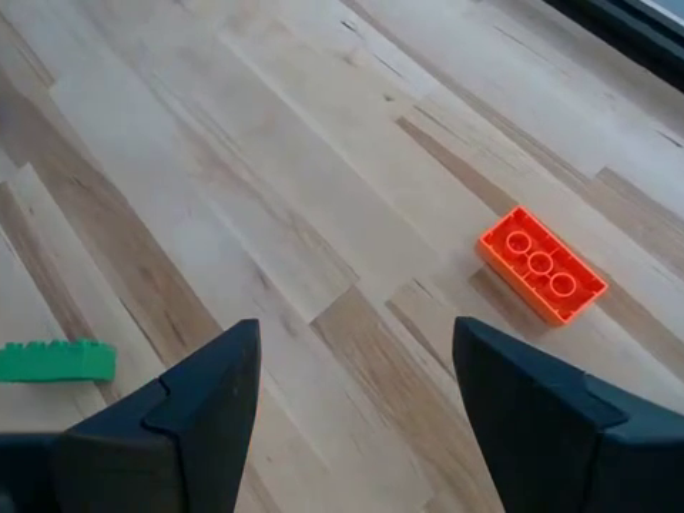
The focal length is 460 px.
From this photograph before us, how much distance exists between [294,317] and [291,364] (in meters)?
0.029

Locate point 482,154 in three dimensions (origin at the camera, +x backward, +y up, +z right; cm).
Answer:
(-31.2, 6.8, 9.3)

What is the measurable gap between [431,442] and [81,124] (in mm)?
347

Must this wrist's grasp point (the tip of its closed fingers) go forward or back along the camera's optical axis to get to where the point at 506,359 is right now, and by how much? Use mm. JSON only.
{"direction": "back", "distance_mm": 27}

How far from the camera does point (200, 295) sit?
0.304m

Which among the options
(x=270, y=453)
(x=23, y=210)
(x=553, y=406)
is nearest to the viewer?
(x=553, y=406)

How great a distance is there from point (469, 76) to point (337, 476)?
27.8 centimetres

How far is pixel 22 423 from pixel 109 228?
0.466ft

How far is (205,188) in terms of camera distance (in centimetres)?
32.8

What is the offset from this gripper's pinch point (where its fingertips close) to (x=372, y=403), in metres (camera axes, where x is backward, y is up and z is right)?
(-0.163, -0.068, 0.013)

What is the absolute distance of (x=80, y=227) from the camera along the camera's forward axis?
1.084 ft

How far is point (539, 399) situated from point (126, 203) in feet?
1.075

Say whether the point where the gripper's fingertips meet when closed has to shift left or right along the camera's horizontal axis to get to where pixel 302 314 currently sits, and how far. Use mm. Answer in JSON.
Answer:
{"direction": "left", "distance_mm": 30}

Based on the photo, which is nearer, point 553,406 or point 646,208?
point 553,406

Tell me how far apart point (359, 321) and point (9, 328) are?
0.248 meters

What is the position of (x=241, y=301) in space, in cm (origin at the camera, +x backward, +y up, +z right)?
(-30.0, -2.9, -6.6)

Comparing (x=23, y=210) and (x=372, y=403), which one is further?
(x=23, y=210)

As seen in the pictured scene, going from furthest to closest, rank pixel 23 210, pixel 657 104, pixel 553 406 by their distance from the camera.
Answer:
pixel 23 210 > pixel 657 104 > pixel 553 406

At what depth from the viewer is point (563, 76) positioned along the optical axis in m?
0.323

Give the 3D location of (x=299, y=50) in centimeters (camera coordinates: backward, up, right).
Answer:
(-35.4, 15.9, -3.3)

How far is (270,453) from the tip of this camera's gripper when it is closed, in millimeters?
194

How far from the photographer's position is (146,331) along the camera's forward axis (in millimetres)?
301

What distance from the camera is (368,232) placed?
30.5cm

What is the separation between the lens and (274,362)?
28.6cm

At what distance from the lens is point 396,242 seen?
30.1 cm

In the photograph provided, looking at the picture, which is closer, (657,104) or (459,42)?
(657,104)

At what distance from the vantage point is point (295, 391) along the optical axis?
0.280 m
